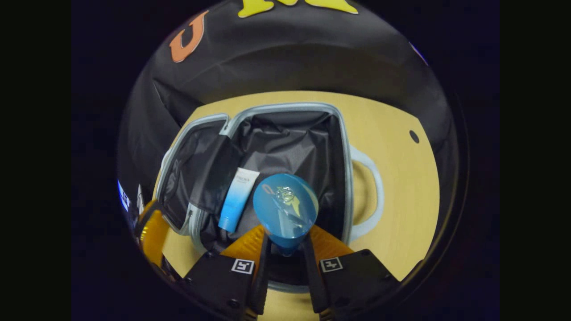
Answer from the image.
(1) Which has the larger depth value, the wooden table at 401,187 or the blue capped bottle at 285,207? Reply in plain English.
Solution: The wooden table.
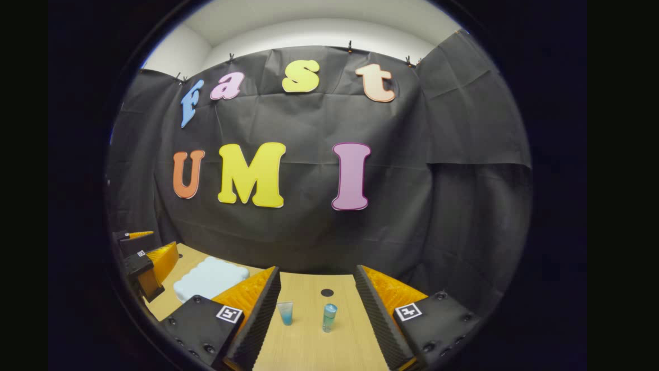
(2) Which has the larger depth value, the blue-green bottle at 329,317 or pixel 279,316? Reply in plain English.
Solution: Pixel 279,316.
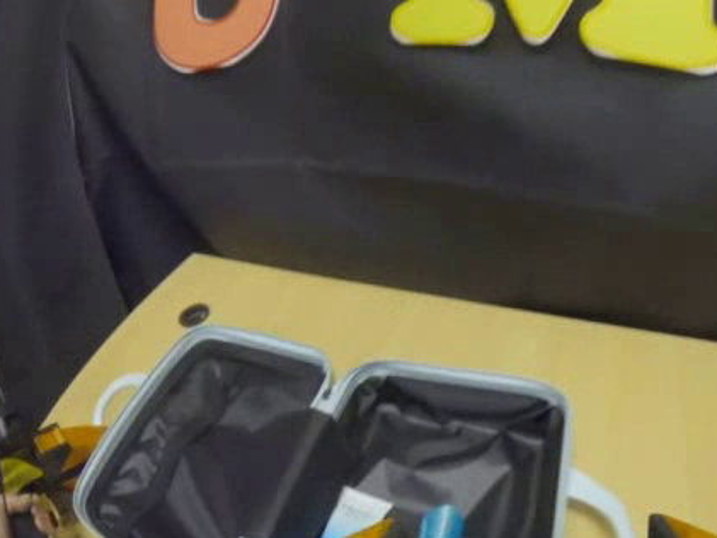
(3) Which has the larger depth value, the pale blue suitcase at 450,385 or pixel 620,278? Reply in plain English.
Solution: Pixel 620,278.
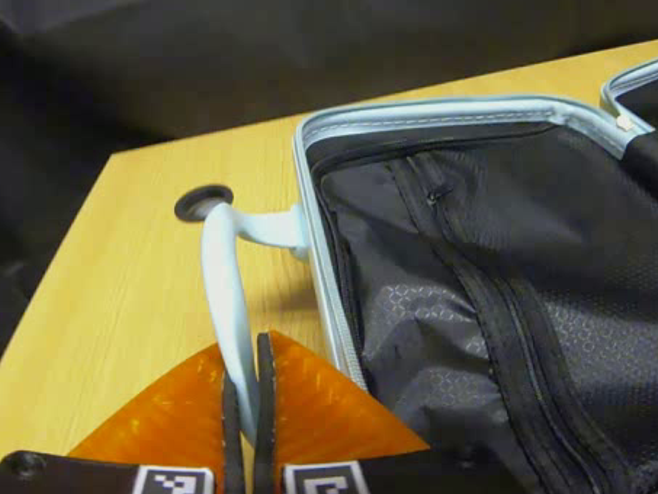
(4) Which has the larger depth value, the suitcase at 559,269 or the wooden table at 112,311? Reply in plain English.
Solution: The wooden table.
